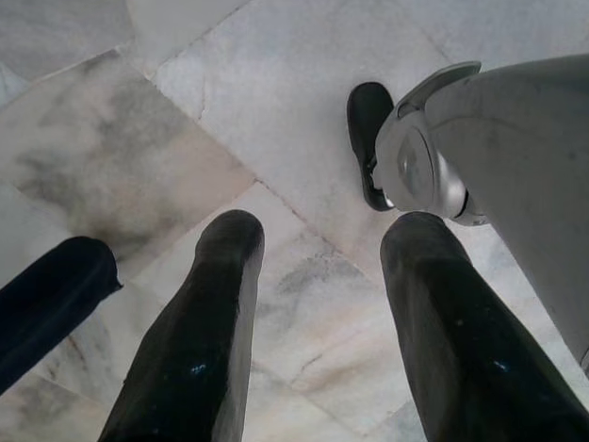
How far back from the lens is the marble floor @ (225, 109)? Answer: Approx. 550 millimetres.
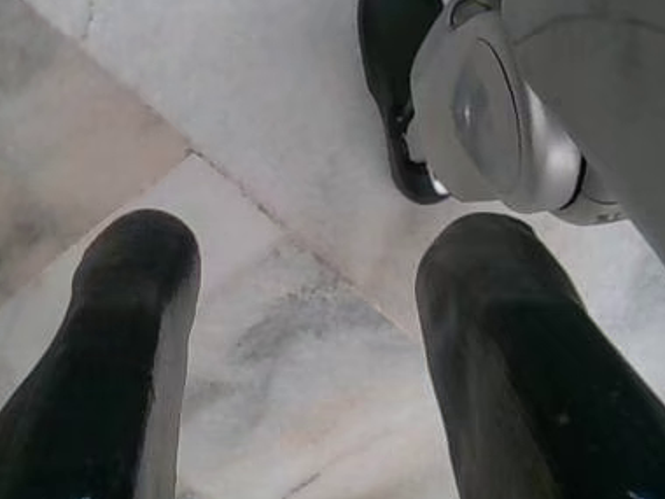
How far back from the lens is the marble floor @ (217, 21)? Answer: Approx. 537 millimetres.
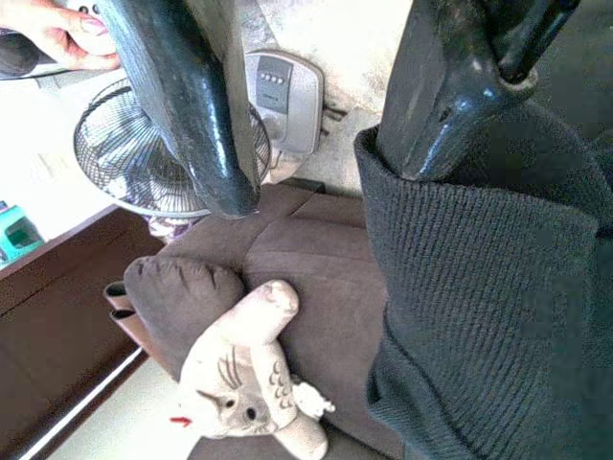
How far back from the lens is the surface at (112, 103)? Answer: Approx. 723 millimetres.
